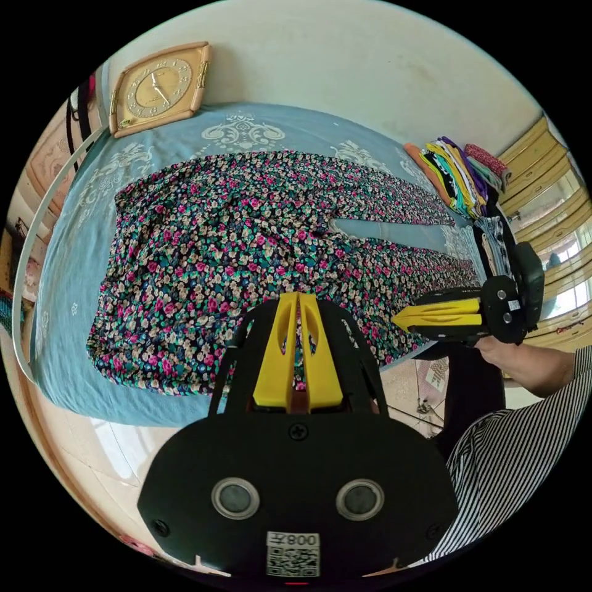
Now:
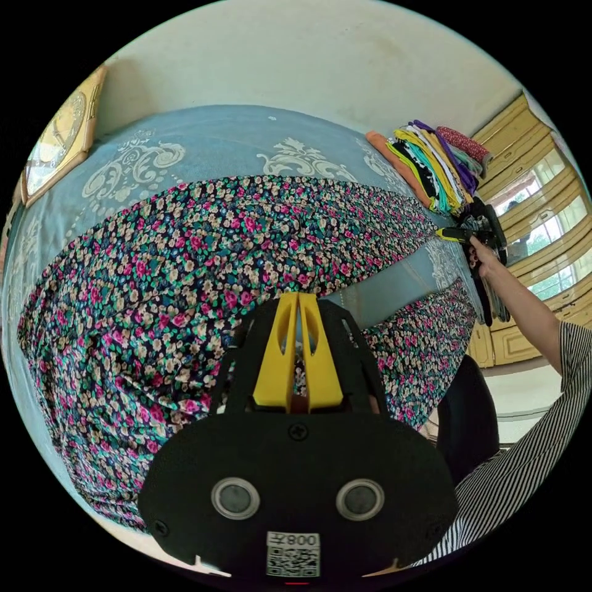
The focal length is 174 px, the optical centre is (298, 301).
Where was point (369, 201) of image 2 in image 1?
[399, 187]
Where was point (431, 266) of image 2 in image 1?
[444, 239]
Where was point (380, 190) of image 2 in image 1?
[409, 183]
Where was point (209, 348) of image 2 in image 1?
[310, 220]
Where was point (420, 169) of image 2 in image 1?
[444, 175]
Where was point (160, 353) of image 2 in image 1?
[280, 216]
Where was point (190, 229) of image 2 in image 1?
[299, 172]
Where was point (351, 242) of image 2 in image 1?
[386, 203]
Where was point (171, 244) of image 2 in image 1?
[288, 175]
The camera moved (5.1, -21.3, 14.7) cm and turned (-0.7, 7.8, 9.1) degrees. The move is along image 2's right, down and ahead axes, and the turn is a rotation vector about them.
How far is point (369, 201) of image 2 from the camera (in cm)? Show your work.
In image 1: (399, 187)
Lens distortion: too large to triangulate
Depth by eye ~ 36.5 cm
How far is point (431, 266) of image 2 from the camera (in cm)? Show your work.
In image 1: (444, 239)
Lens distortion: too large to triangulate
Depth by eye ~ 40.1 cm
